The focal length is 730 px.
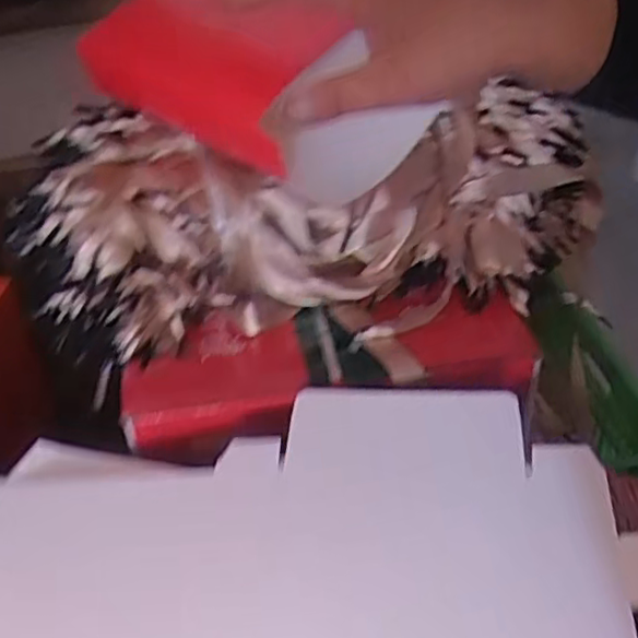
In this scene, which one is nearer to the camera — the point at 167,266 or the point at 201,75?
the point at 167,266

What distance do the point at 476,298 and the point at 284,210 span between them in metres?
0.147

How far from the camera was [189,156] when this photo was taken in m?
0.516

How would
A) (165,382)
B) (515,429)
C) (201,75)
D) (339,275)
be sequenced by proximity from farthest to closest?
1. (201,75)
2. (339,275)
3. (165,382)
4. (515,429)

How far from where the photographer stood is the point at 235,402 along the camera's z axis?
1.482ft

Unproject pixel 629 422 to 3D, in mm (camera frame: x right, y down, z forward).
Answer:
(314, 104, 742)

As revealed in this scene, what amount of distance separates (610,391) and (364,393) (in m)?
0.428

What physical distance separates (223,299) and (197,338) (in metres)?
0.032

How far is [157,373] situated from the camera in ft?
1.531

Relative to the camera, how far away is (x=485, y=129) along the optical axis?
556 mm

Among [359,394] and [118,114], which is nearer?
[359,394]

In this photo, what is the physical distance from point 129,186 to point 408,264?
0.199 meters

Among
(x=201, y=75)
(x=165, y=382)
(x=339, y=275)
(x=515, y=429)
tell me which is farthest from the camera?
(x=201, y=75)

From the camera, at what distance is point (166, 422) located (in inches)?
17.83

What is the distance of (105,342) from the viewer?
1.609 ft

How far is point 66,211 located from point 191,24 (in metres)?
0.188

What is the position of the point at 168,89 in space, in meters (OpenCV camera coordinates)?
(-0.136, -0.209, 0.667)

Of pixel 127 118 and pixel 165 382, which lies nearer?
pixel 165 382

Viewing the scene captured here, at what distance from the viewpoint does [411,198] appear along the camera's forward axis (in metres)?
0.526

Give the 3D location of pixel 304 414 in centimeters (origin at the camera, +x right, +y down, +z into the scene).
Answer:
(-0.8, 5.5, 41.9)

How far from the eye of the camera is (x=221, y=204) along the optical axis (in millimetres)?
515

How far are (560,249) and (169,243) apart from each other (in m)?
0.305

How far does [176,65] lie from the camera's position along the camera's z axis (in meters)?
0.624
